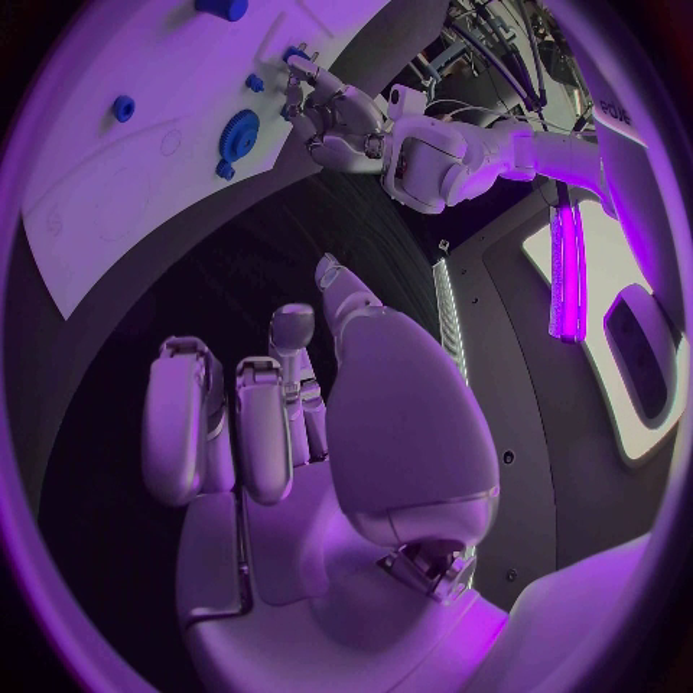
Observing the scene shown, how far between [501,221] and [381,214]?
185.5 centimetres

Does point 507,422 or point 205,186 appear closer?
point 205,186

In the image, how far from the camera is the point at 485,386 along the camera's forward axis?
4.586 feet

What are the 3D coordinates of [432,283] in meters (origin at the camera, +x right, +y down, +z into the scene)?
(1.301, -0.711, 2.544)

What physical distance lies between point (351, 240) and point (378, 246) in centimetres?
42.1

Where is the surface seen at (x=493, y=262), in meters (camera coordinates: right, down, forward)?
(1.889, -0.835, 1.898)

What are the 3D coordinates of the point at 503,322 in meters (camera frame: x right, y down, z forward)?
(1.578, -0.180, 1.502)

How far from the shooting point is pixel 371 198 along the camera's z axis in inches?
79.05

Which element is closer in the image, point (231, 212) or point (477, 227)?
point (231, 212)

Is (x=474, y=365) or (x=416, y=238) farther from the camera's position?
(x=416, y=238)

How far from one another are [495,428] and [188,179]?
6.031 ft

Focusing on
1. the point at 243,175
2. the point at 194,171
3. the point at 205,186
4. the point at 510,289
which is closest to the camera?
the point at 194,171

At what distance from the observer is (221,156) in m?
0.18

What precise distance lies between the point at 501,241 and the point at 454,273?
0.77m

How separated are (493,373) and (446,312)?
0.97 m

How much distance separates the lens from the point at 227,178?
0.650 ft

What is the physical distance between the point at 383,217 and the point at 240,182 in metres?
2.13

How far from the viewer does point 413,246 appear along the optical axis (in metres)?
2.50

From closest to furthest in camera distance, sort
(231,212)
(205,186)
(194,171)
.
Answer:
(194,171) → (205,186) → (231,212)

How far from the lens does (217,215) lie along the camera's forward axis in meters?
0.28

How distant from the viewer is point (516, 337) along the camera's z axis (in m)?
1.33

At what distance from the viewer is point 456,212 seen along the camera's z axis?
2.30 meters

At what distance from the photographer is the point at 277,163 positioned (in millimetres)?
343
